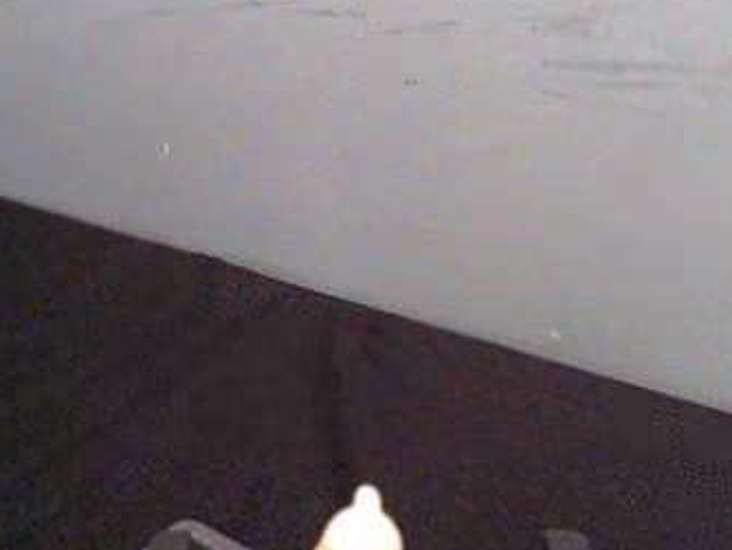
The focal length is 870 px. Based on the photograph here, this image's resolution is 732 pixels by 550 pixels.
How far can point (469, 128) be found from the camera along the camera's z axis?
447 millimetres

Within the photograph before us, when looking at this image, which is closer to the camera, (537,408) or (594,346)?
(537,408)

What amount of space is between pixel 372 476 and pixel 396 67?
0.687 feet

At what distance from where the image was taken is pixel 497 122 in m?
0.436

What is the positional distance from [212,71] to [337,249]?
0.442ft

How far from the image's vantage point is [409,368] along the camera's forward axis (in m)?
0.468

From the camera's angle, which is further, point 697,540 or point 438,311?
point 438,311

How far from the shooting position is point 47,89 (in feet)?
2.098

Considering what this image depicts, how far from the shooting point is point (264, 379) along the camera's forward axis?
47.0 cm

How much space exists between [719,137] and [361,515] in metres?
0.291

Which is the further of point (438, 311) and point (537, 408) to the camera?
point (438, 311)

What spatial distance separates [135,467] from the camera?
417mm

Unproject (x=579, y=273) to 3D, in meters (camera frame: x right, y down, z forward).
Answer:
(0.108, 0.000, 0.446)

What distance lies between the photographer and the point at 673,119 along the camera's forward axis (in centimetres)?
38.5

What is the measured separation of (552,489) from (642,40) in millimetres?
199

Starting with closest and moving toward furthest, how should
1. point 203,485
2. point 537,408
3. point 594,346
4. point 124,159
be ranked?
point 203,485
point 537,408
point 594,346
point 124,159

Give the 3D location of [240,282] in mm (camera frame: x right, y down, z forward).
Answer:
(-82, 5, 566)

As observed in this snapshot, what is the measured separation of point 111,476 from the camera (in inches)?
16.22

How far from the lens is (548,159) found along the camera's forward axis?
429 millimetres

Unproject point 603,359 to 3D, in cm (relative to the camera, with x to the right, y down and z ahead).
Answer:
(12.4, 4.5, 46.1)

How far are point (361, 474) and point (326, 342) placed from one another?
0.368 feet

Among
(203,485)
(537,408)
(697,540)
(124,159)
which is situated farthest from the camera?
(124,159)

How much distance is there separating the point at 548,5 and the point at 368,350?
0.670 ft
